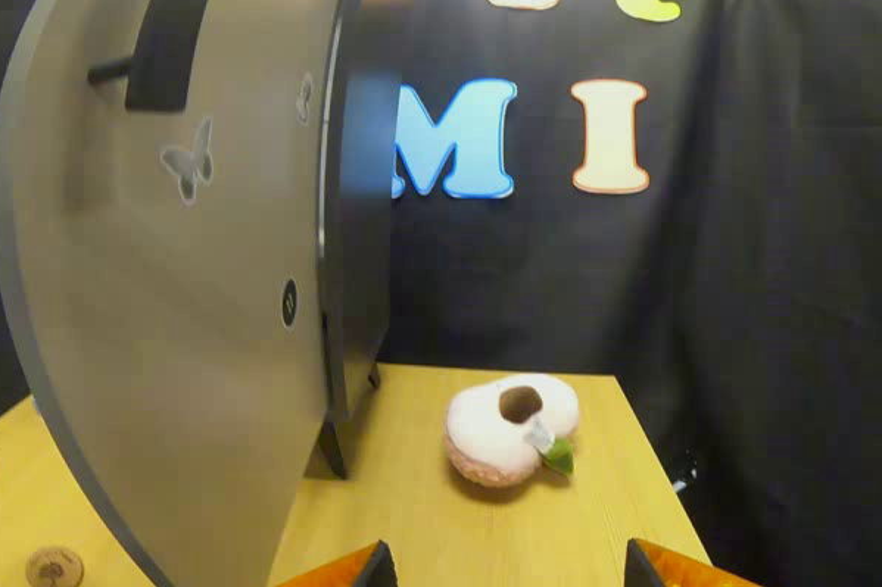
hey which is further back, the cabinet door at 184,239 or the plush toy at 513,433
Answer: plush toy
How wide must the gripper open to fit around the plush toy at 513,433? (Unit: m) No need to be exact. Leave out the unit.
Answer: 0.16
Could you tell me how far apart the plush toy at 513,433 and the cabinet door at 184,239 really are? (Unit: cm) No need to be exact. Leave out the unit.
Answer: 41
